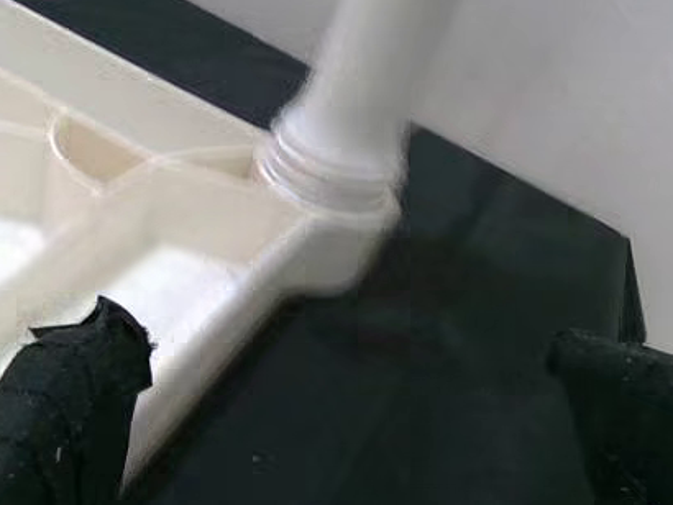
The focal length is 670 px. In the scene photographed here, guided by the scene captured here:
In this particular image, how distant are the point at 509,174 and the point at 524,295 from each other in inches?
6.00

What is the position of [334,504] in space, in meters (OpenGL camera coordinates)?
(-0.001, -0.078, -0.204)

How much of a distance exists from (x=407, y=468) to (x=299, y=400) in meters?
0.043

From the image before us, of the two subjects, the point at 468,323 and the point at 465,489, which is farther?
the point at 468,323

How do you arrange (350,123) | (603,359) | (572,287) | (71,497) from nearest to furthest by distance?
(71,497) → (603,359) → (350,123) → (572,287)

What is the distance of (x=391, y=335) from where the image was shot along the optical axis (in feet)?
0.926

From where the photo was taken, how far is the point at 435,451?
0.239 m

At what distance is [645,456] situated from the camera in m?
0.081

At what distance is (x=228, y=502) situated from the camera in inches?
7.48

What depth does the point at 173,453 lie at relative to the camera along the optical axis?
196 mm

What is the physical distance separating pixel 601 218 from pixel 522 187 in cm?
5.9

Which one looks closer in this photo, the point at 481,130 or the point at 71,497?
the point at 71,497

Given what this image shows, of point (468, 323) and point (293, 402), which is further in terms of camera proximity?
point (468, 323)

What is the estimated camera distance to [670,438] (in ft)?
0.251

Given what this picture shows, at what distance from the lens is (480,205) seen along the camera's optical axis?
44.1 cm

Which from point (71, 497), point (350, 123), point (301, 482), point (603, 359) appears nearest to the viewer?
point (71, 497)

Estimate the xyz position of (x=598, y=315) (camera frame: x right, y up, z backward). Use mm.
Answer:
(148, -37, -384)

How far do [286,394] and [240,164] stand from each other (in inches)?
4.24

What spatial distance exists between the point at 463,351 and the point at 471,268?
82mm

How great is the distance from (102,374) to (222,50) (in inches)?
17.01

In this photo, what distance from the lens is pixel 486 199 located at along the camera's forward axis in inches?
17.79

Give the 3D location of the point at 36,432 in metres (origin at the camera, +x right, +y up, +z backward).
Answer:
(-0.030, -0.018, -0.064)

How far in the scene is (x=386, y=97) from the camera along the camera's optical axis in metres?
0.267
